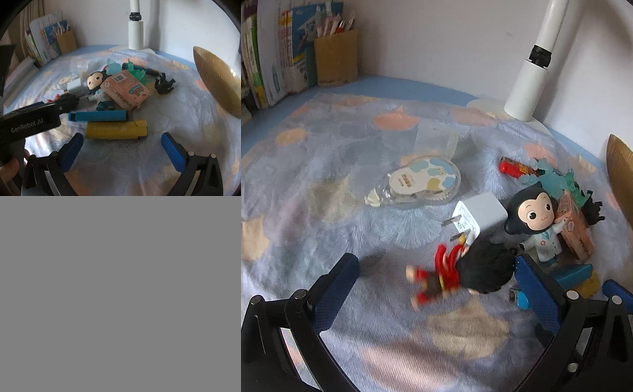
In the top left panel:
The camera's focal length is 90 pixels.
What's the blue tube at pixel column 98, row 116's width?
Answer: 0.013 m
Next, the distance between the yellow lighter-shaped case at pixel column 116, row 130 and the blue tube at pixel column 98, row 116.
Answer: 0.028 m
Tell me the distance between the camera and the blue tube at pixel column 98, row 116.
Answer: 0.115 m
